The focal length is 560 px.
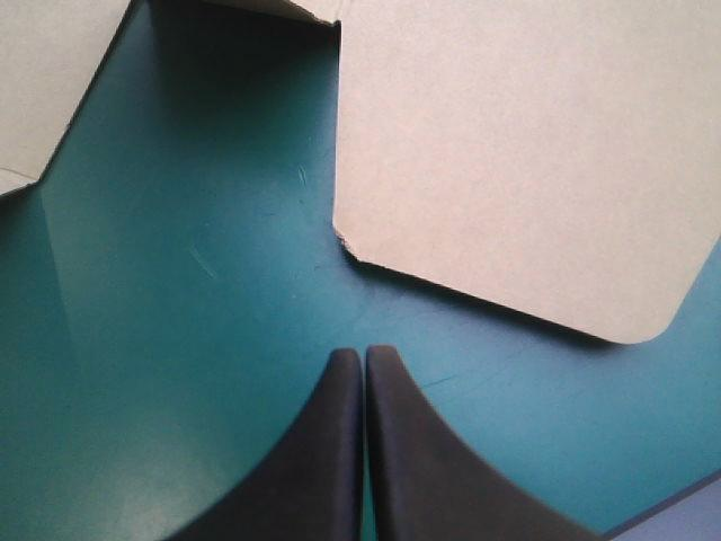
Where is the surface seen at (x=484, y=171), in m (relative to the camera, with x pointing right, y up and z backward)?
(0.052, 0.029, -0.226)

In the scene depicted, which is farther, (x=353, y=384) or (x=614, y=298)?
(x=614, y=298)

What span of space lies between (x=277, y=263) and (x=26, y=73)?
14.0 centimetres

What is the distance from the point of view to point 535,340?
0.684 feet

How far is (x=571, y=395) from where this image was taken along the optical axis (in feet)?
0.666

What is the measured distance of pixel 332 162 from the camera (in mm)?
230

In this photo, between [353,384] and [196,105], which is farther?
[196,105]

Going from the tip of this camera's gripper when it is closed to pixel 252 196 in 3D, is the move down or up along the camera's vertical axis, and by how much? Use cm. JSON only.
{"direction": "up", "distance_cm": 5.0}

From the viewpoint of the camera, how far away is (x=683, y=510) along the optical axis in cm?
19.2

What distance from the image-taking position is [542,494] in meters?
0.195

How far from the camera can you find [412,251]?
0.715ft

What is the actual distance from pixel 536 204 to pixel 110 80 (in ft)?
0.614

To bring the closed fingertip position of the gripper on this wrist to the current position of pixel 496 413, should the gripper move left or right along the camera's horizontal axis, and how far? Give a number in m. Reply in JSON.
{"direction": "right", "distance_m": 0.049}

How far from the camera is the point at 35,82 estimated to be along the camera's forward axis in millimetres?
242

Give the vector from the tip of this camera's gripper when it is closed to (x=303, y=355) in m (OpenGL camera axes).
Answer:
(-0.021, -0.011, -0.090)

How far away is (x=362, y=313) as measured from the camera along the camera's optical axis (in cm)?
21.3

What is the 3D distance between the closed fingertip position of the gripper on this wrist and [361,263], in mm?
101

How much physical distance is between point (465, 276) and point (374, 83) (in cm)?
9.1

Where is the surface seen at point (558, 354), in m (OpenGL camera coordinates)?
(0.075, -0.041, -0.207)

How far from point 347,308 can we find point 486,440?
0.069 meters

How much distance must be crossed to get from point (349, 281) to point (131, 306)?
85 millimetres

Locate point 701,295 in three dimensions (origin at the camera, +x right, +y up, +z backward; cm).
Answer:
(12.9, -2.0, -21.1)

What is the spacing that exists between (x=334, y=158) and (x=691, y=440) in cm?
16.7

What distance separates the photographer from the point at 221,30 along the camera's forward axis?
0.248 m
